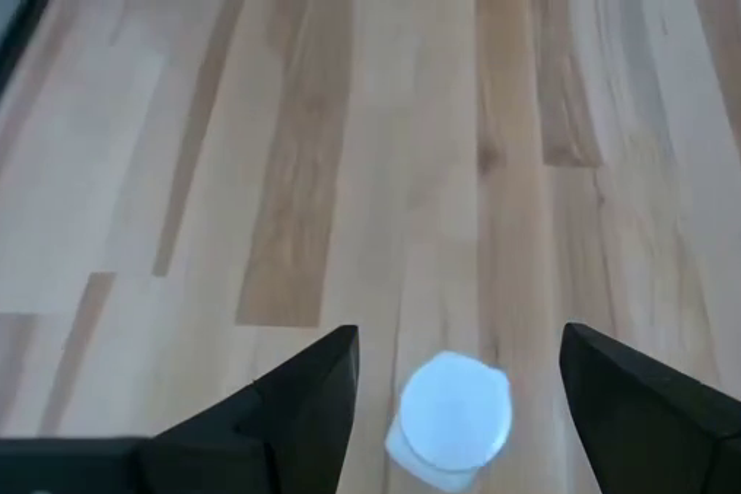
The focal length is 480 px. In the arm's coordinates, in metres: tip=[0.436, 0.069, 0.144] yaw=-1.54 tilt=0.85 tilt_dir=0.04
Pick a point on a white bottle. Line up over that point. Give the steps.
White bottle: pixel (452, 421)
Spot straight below the gripper: (449, 404)
Error right in the image ≈ 0.001 m
Error up in the image ≈ -0.006 m
Image right, in the arm's axes = (cos(yaw), sin(yaw)) = (cos(-1.54), sin(-1.54)) = (0.031, -1.000)
Image up, in the arm's axes = (-sin(yaw), cos(yaw)) = (1.000, 0.031)
Move = error right * image right + error up * image up = 0.001 * (0.031, -1.000) + (-0.006) * (1.000, 0.031) = (-0.006, -0.001) m
Target = tip + move = (0.436, 0.069) + (-0.006, -0.001) = (0.430, 0.068) m
Distance to move = sqrt((-0.006)^2 + (-0.001)^2) = 0.006 m
Lined up before moving (within 0.02 m)? 0.006 < 0.02, so yes
